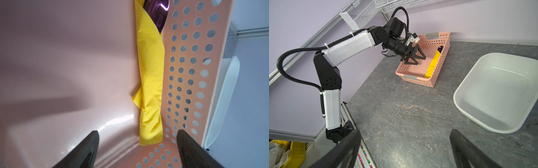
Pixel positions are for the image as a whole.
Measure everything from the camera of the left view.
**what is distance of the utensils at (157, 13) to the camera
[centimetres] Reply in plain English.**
The utensils at (157, 13) sits 11.5cm from the camera.

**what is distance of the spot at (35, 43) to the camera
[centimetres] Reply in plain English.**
The distance from the camera to the spot at (35, 43) is 7.3cm.

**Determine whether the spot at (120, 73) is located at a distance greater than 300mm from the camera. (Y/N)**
N

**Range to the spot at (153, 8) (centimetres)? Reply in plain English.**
The camera sees the spot at (153, 8) at a depth of 11.1cm.

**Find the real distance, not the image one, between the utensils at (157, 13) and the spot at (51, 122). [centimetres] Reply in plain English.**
The straight-line distance between the utensils at (157, 13) and the spot at (51, 122) is 15.9cm.

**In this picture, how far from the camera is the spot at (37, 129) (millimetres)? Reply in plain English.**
Measured from the camera, the spot at (37, 129) is 85mm away.

